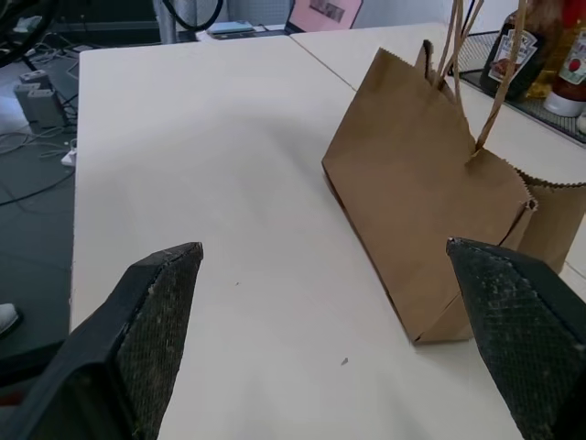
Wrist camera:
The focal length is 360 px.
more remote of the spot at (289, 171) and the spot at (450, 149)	the spot at (289, 171)
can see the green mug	no
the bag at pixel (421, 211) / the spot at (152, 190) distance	24.7 cm
